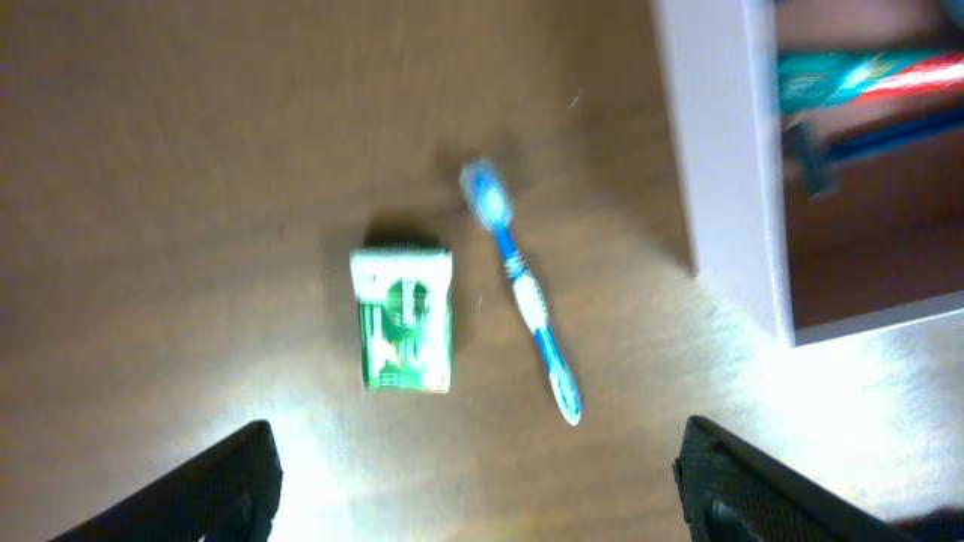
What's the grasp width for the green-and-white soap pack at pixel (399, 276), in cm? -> 5.2
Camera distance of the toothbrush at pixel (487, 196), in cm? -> 26.9
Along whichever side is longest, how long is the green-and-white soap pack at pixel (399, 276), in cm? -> 8.7
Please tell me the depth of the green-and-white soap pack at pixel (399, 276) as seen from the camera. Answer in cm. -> 27.3
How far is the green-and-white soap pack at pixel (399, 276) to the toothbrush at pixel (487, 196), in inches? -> 2.6
